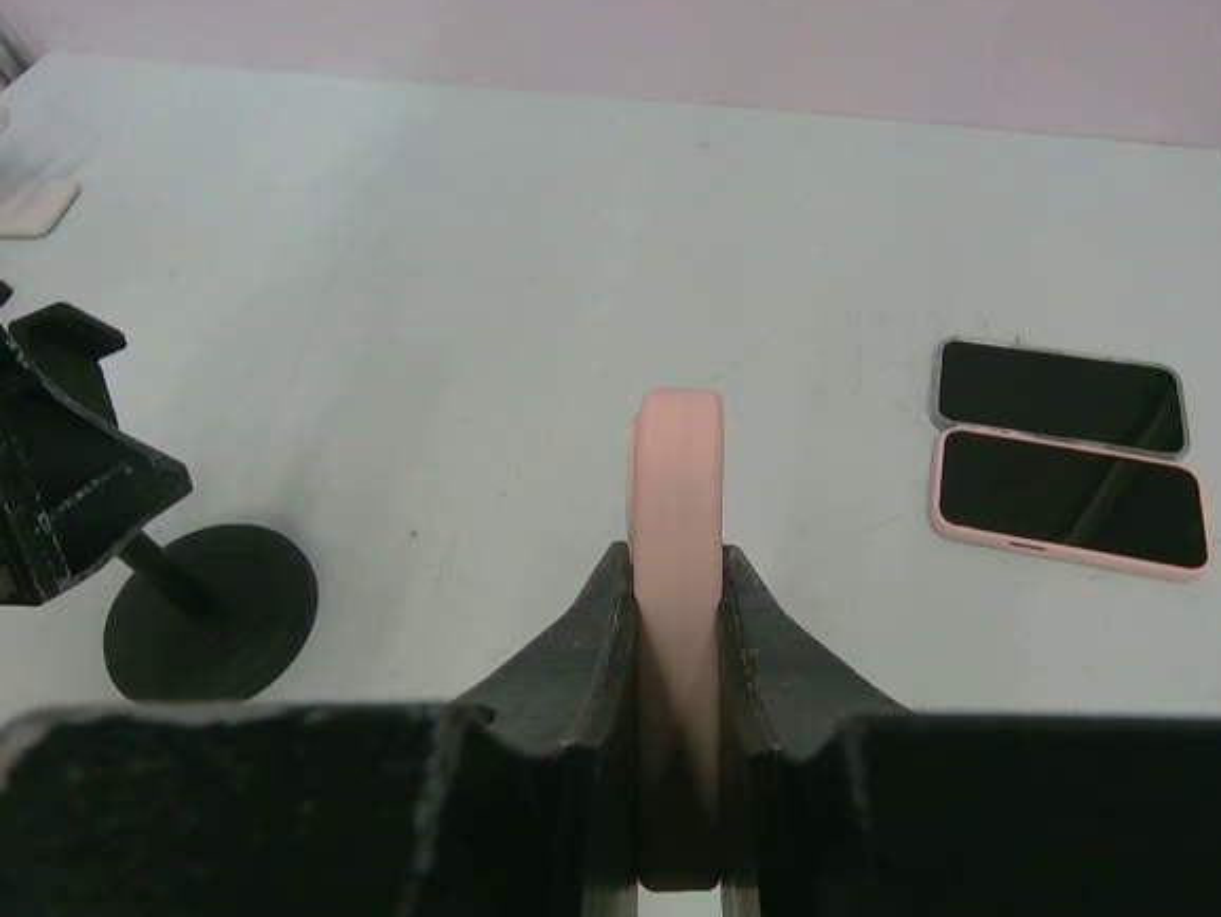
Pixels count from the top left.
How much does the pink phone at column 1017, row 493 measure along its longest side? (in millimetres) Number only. 151
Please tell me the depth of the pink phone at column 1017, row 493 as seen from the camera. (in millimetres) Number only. 474
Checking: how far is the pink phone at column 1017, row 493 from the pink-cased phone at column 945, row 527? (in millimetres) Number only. 49
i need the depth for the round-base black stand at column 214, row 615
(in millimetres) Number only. 446
